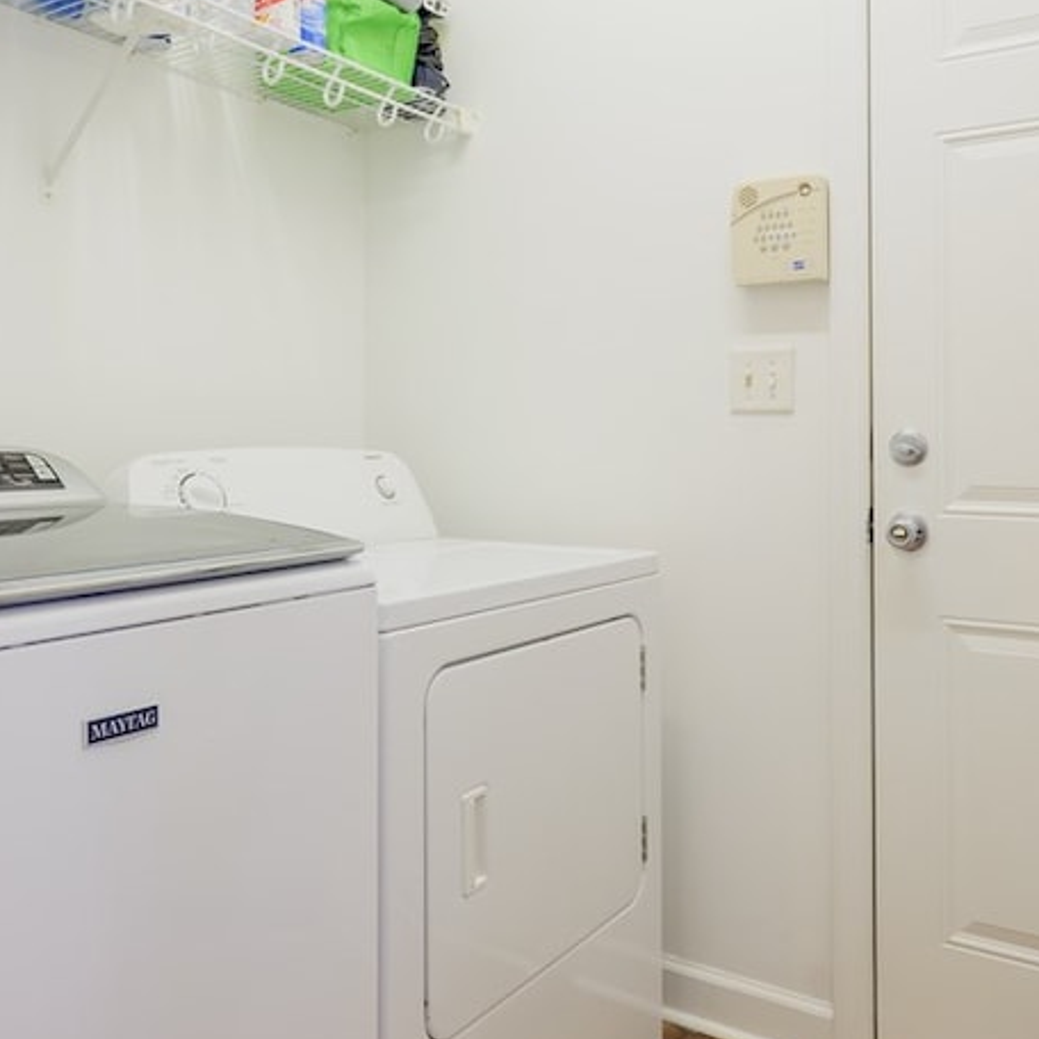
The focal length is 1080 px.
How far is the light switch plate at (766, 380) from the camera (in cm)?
194.1
